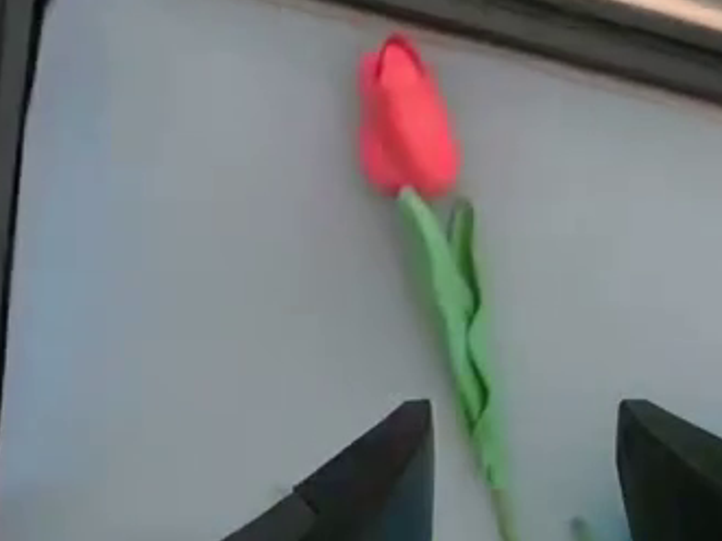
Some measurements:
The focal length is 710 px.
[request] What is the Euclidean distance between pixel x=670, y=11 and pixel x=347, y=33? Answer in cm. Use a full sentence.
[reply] Measured point to point, pixel x=670, y=11 and pixel x=347, y=33 are 10.6 centimetres apart.
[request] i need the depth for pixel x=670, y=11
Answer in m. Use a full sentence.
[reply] The range from the camera to pixel x=670, y=11 is 0.226 metres.
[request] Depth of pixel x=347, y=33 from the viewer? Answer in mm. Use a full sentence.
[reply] From where the picture was taken, pixel x=347, y=33 is about 226 millimetres away.
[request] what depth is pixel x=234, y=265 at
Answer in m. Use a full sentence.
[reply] Pixel x=234, y=265 appears at a camera distance of 0.235 metres.
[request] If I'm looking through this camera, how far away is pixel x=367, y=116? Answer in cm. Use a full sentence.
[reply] The distance from the camera to pixel x=367, y=116 is 22.0 centimetres.
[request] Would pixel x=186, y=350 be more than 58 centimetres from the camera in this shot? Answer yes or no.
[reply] No
